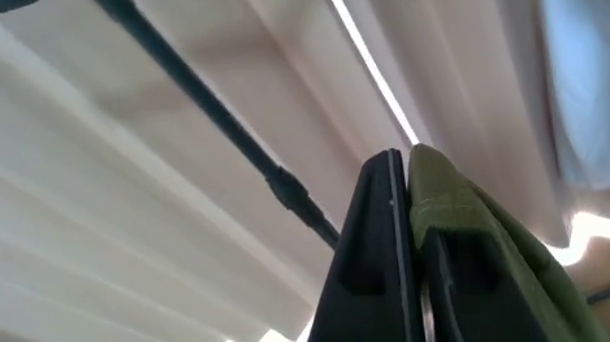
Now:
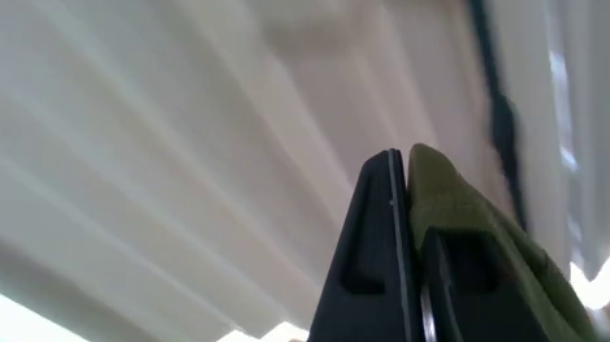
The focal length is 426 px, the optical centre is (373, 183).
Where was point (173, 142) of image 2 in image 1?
[52, 203]
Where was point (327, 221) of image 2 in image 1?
[230, 249]
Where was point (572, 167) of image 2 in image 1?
hidden
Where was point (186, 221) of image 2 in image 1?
[93, 267]
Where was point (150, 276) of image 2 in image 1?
[77, 317]
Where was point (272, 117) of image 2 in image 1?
[141, 169]
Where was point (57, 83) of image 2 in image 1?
out of view
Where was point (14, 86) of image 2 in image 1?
out of view
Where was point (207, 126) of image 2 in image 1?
[80, 186]
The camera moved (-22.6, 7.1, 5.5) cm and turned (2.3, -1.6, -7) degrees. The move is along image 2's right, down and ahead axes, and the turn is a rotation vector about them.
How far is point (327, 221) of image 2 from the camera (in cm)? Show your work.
In image 1: (230, 249)
Lens distortion: small
Corrected for the turn = (230, 249) rotated by (-2.3, 1.6, 7) degrees = (234, 249)
Parallax in x = 234 − 327 = -93 px
Pixels from centre = 234 − 373 = -139 px
Depth = (focal length × move right − pixels from centre × move ahead) ÷ parallax = (426 × (-22.6) − (-139) × 5.5) ÷ (-93) = (-9627.6 − (-764.5)) ÷ (-93) = -8863.1 ÷ (-93) = 95.3 cm
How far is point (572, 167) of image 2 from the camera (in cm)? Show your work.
In image 1: hidden, so can't triangulate
Estimated depth ≈ 80.7 cm
